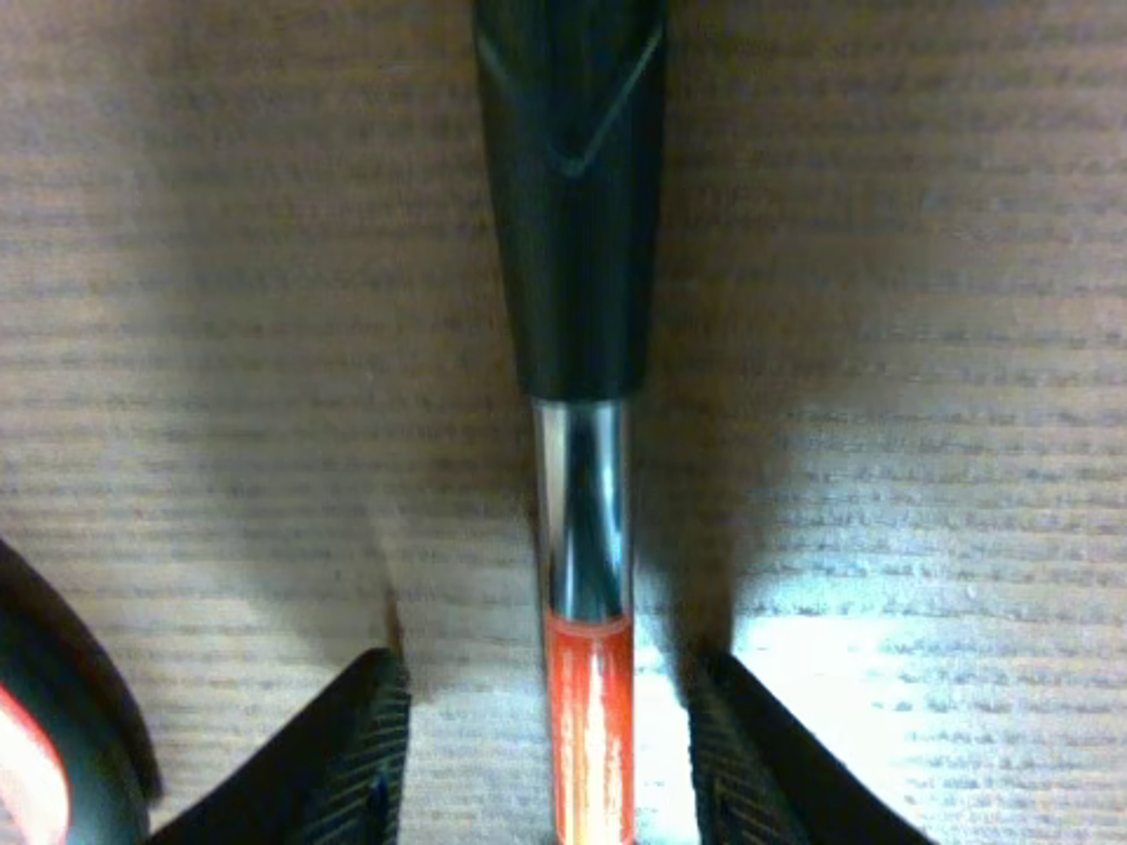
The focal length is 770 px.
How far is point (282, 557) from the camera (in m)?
0.09
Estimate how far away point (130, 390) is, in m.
0.08
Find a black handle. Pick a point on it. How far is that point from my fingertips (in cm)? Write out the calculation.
Where the fingertips would meet: at (545, 693), depth: about 9.5 cm
Black handle: at (571, 50), depth: about 5.6 cm
Ahead = object depth - fingertip depth = 5.6 - 9.5 = -3.9 cm
Right of the fingertips: about 0.2 cm
Down from the fingertips: about -6.1 cm
Straight-line distance = sqrt(ahead^2 + right^2 + down^2) = sqrt((-3.9)^2 + 0.2^2 + (-6.1)^2) = 7.2 cm
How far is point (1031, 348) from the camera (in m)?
0.08
